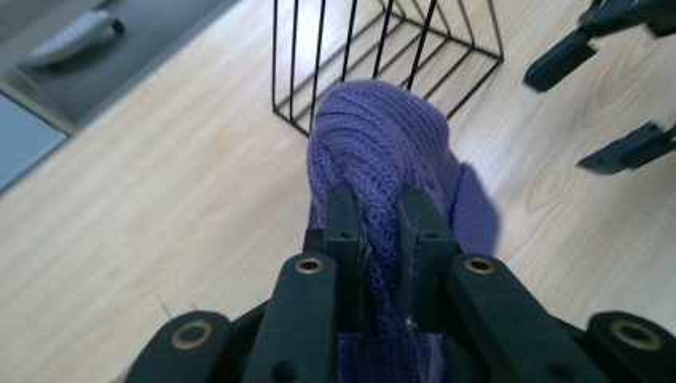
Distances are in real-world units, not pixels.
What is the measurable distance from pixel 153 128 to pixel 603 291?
1.520 feet

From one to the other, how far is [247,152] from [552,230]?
288 mm

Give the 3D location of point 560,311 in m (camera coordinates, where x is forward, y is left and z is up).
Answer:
(0.242, -0.157, -0.085)

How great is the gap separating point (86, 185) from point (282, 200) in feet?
0.790

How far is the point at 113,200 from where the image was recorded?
372 millimetres

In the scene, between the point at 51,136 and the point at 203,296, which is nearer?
the point at 203,296

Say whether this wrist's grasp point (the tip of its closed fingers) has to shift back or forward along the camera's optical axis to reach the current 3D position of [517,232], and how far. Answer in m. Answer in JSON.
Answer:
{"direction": "forward", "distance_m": 0.159}

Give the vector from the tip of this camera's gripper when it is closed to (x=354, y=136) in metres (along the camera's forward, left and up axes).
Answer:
(0.006, 0.004, 0.026)

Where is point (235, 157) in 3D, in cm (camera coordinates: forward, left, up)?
(36.5, 10.9, 3.6)

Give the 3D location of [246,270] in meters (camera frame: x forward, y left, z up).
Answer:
(0.304, 0.081, -0.069)

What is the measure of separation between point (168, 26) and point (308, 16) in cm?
137.2

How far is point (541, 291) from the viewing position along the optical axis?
250mm

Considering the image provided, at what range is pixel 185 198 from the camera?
0.354m

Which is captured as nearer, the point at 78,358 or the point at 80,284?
the point at 78,358

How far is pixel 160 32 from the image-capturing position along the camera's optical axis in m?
1.501

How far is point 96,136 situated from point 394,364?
0.471 meters

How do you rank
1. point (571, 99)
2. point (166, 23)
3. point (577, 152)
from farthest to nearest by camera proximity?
point (166, 23) > point (571, 99) > point (577, 152)

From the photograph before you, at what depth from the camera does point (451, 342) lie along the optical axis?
0.070 meters

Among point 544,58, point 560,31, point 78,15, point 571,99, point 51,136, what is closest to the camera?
point 544,58

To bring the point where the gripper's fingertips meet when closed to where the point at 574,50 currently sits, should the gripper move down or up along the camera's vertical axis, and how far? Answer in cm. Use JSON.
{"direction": "up", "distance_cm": 9.4}

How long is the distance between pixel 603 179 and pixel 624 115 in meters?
0.070

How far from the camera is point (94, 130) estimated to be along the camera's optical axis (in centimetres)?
43.0

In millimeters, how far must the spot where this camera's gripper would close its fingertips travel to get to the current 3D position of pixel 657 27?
212

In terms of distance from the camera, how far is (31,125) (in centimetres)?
113.4

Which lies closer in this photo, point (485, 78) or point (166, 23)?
point (485, 78)

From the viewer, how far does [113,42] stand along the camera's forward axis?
5.046 feet

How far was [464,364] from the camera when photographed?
6.3 cm
